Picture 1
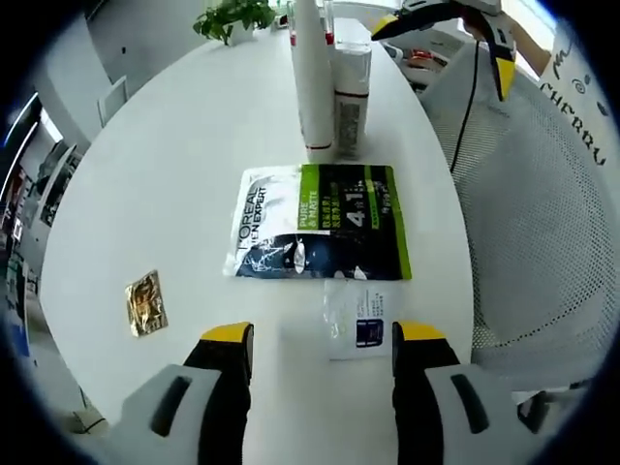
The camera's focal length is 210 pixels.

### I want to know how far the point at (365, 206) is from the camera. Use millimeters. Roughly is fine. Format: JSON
{"estimate_mm": 182}

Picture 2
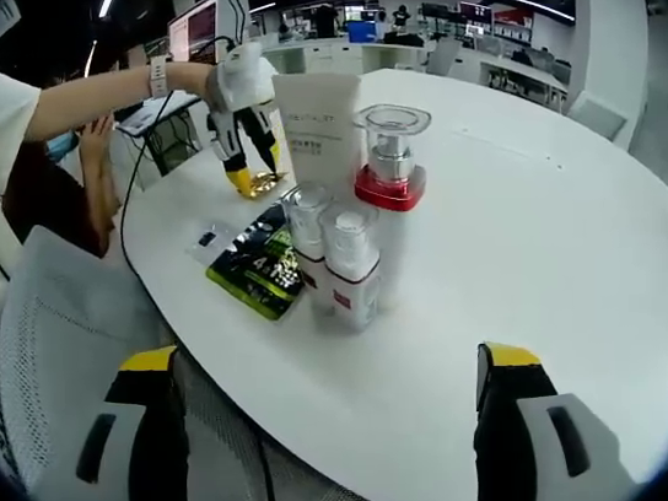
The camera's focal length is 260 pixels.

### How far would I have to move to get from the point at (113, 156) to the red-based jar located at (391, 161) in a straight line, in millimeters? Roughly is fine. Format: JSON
{"estimate_mm": 1617}

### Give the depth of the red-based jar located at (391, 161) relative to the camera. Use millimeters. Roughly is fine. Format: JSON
{"estimate_mm": 131}

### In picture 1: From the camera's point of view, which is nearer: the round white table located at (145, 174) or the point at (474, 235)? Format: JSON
{"estimate": "point at (474, 235)"}

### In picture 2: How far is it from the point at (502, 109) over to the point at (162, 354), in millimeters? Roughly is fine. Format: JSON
{"estimate_mm": 884}

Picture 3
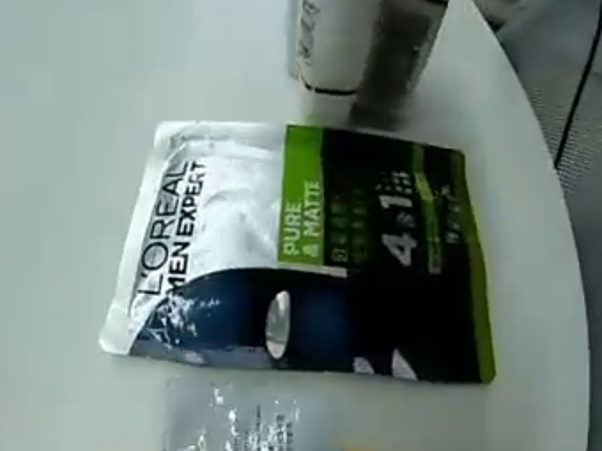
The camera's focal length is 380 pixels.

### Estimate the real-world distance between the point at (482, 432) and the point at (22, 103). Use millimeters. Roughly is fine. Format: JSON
{"estimate_mm": 313}

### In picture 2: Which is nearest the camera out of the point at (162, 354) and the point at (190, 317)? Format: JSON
{"estimate": "point at (162, 354)"}

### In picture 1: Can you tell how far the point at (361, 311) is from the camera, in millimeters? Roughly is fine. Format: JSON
{"estimate_mm": 148}

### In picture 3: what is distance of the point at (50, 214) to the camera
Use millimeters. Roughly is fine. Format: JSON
{"estimate_mm": 149}

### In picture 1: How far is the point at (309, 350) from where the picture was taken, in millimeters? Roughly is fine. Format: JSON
{"estimate_mm": 138}

